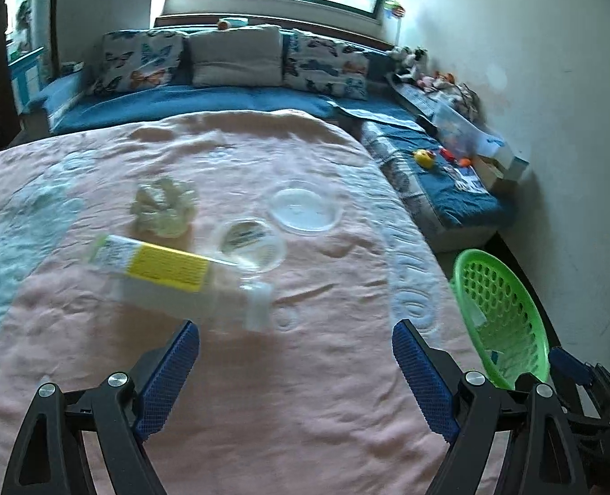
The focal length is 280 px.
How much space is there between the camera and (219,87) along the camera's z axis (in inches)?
54.76

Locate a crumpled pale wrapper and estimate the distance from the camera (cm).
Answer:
(164,209), 25.4 cm

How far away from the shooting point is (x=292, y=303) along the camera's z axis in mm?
252

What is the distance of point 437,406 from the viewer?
2.79 inches

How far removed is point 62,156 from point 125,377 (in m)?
0.474

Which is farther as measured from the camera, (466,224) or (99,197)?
(466,224)

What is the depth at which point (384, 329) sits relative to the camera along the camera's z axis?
0.255 m

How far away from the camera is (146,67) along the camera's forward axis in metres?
1.192

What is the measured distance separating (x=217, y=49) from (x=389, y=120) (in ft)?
3.806

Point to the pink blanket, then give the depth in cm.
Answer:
(249, 393), 19.1 cm

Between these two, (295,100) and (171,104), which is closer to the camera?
(171,104)

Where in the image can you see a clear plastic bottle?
(187, 276)

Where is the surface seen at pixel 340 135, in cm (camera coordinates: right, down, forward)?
(6.6, -20.8, 48.4)

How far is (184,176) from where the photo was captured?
332mm

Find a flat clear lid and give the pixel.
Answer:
[304,209]

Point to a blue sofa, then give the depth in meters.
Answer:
[204, 100], 1.228 meters

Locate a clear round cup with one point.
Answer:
[249, 242]

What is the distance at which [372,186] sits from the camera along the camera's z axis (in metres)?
0.414

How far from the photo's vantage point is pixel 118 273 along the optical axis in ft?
0.563

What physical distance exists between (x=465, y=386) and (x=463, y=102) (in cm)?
192.7

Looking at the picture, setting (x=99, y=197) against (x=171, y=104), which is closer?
(x=99, y=197)

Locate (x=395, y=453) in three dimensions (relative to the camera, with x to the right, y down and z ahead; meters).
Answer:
(0.078, 0.171, 0.175)

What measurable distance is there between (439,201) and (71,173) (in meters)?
1.187
